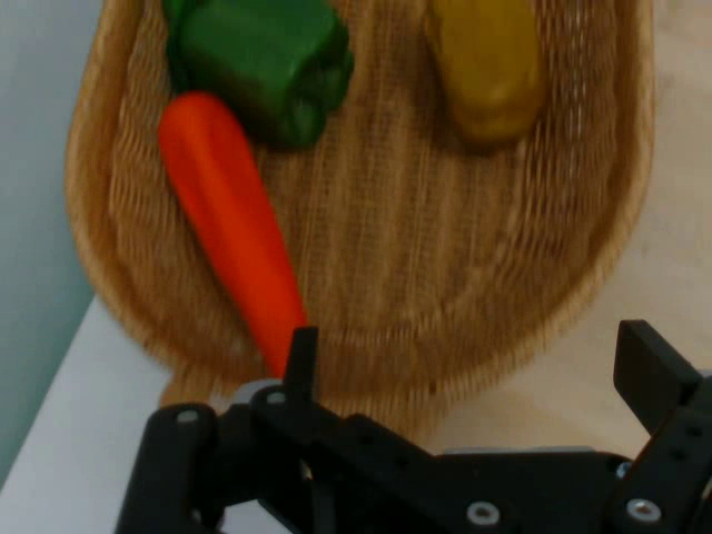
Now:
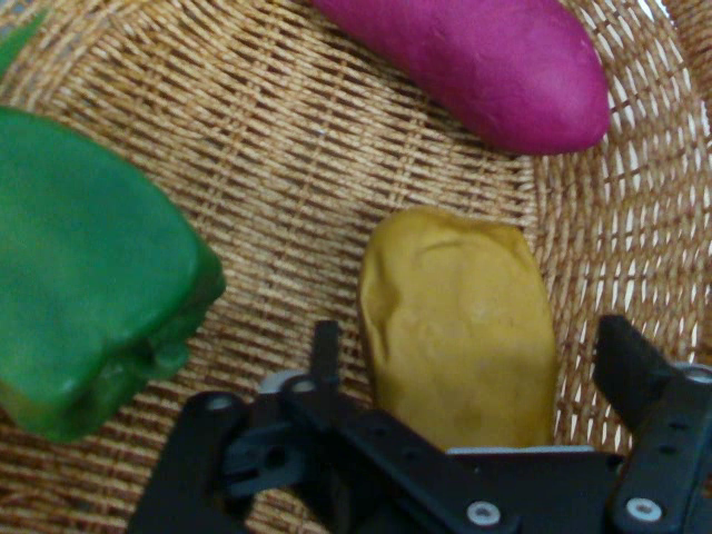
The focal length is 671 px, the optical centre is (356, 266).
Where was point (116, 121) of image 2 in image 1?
hidden
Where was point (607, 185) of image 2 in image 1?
out of view
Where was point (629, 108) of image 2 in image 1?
out of view
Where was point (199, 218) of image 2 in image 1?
hidden
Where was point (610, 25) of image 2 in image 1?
out of view
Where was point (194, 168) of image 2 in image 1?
hidden
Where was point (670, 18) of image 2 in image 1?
out of view
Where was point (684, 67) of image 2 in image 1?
out of view
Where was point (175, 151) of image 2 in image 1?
hidden
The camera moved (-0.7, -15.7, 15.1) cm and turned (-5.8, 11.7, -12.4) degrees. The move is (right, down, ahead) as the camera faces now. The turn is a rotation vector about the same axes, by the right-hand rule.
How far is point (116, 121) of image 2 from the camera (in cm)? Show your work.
In image 1: hidden, so can't triangulate
Estimated depth ≈ 23.4 cm
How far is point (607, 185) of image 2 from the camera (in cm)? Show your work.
In image 1: out of view, so can't triangulate
Estimated depth ≈ 23.9 cm
